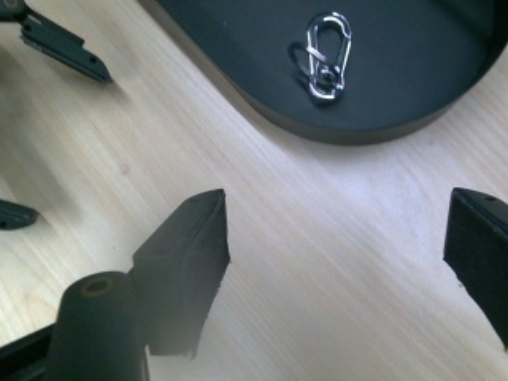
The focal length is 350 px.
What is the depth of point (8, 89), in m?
0.195
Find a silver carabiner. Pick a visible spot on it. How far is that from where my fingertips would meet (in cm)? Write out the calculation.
Where the fingertips would meet: at (334, 216), depth: about 11.2 cm
Silver carabiner: at (326, 75), depth: about 18.2 cm
Forward = object depth - fingertip depth = 18.2 - 11.2 = 7.0 cm
Right of the fingertips: about 0.1 cm
Down from the fingertips: about -7.0 cm
Straight-line distance = sqrt(forward^2 + right^2 + down^2) = sqrt(7.0^2 + 0.1^2 + (-7.0)^2) = 9.9 cm
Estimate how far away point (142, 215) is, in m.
0.180
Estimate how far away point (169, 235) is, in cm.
7.5
